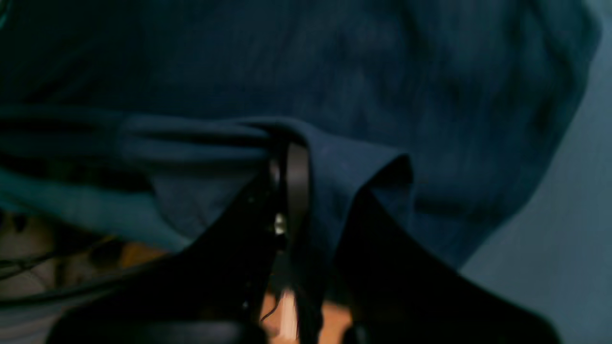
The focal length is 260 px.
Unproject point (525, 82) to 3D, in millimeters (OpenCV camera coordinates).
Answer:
(109, -45, 130)

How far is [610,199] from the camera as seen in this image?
4.60 inches

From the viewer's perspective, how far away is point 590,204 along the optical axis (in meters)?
0.120

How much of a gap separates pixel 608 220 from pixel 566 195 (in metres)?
0.019

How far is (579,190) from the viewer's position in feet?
0.399

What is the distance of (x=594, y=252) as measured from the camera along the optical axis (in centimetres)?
11.9

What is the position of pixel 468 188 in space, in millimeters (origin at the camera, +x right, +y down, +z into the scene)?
(80, 8, 129)

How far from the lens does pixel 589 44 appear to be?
120 millimetres

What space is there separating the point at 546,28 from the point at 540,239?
0.103 m

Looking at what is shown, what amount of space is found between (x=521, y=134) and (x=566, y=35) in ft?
0.164

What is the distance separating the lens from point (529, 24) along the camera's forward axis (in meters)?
0.130

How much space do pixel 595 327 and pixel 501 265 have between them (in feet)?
0.149

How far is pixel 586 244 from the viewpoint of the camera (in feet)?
0.394

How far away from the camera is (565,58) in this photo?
0.124 m

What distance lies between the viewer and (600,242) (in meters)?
0.118

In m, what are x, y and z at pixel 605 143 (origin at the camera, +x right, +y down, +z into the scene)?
(0.137, -0.013, 0.118)

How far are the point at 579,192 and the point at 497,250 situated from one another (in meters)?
0.045

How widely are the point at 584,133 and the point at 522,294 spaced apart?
3.24 inches
